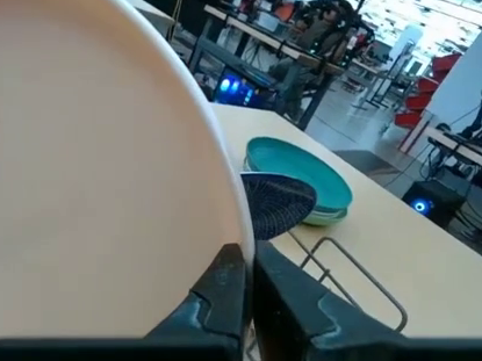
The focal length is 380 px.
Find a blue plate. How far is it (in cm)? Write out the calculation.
Pixel: (275, 156)
Edges: (249, 141), (348, 206)
Size in the image = sqrt((348 - 249)^2 + (206 - 141)^2) = 118 px
True size ≈ 25.9 cm
Distance from the camera = focal length * true size / size in the image = 380 * 25.9 / 118 = 83.4 cm
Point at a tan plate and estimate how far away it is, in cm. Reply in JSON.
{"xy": [41, 201], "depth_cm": 13.5}
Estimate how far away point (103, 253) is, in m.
0.13
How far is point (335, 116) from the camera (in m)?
5.08
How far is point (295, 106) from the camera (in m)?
3.56
